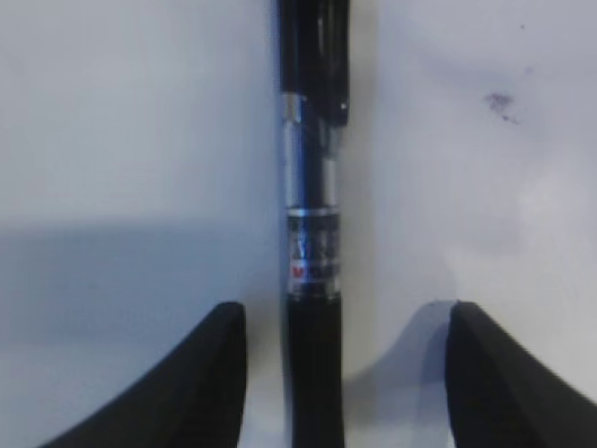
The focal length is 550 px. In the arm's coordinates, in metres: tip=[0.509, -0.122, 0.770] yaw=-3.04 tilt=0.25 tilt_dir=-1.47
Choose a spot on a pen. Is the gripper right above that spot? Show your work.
Pen: at (313, 271)
Where the gripper would land: (346, 344)
Error right in the image: about -0.006 m
Error up in the image: about 0.019 m
Image right, in the arm's axes = (cos(yaw), sin(yaw)) = (cos(-3.04), sin(-3.04)) = (-0.995, -0.101)
Image up, in the arm's axes = (-sin(yaw), cos(yaw)) = (0.101, -0.995)
Move = error right * image right + error up * image up = -0.006 * (-0.995, -0.101) + 0.019 * (0.101, -0.995) = (0.008, -0.018) m
Goal = tip + move = (0.509, -0.122) + (0.008, -0.018) = (0.517, -0.140) m
Distance to move = sqrt(0.008^2 + (-0.018)^2) = 0.01970 m
Lined up (within 0.02 m)? 0.01970 < 0.02, so yes
